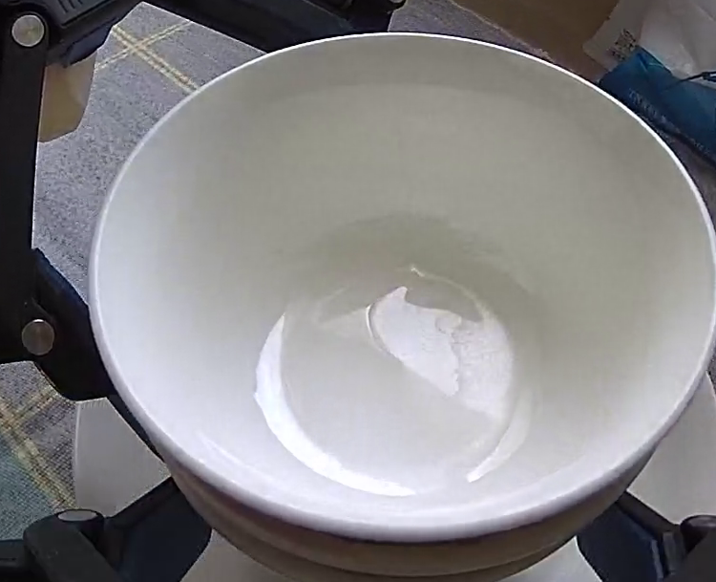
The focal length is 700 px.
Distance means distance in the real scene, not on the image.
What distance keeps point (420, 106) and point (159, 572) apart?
4.13 inches

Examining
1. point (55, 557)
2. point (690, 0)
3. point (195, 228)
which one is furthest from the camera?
point (690, 0)

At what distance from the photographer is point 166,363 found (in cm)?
11.4

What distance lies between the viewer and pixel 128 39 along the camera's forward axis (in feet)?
1.143

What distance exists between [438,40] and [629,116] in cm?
4.3

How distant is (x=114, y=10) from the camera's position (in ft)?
0.460

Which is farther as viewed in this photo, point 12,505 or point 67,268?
point 67,268

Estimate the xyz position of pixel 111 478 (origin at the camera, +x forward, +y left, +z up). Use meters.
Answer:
(0.179, 0.067, -0.050)

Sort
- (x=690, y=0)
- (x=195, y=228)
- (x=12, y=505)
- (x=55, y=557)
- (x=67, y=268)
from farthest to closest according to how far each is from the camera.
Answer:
(x=690, y=0) → (x=67, y=268) → (x=12, y=505) → (x=195, y=228) → (x=55, y=557)

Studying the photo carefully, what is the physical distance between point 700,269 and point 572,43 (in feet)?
1.043

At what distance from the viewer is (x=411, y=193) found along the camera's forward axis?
0.155 meters

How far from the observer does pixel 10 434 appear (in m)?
0.218

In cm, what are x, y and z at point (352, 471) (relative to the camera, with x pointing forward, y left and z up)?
(12.9, 0.1, -3.3)

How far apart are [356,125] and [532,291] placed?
0.166ft

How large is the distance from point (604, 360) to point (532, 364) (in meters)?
0.019

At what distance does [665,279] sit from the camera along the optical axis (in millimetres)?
114

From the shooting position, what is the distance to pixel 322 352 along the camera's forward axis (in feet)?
0.476

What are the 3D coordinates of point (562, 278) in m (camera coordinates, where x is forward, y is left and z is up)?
(0.139, -0.041, 0.003)

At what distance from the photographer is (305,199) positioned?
0.488ft

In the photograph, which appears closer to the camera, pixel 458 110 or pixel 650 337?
pixel 650 337

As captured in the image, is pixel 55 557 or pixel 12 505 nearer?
pixel 55 557

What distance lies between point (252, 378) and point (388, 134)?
59 mm

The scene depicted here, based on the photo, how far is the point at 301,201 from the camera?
14.8cm
